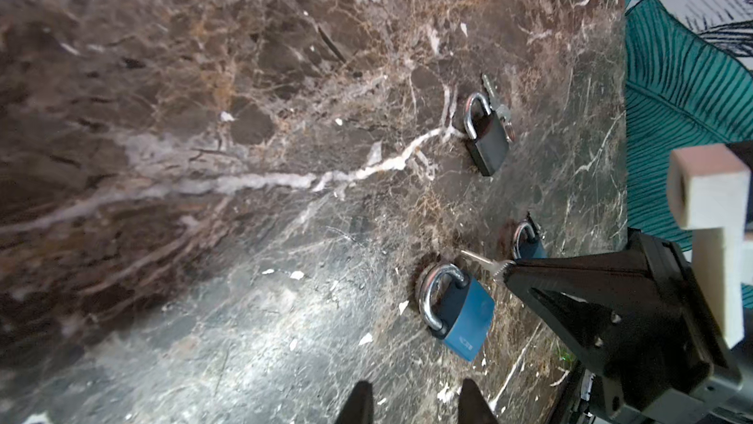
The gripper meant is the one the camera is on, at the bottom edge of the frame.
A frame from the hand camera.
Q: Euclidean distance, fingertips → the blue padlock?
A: Something like 11.5 cm.
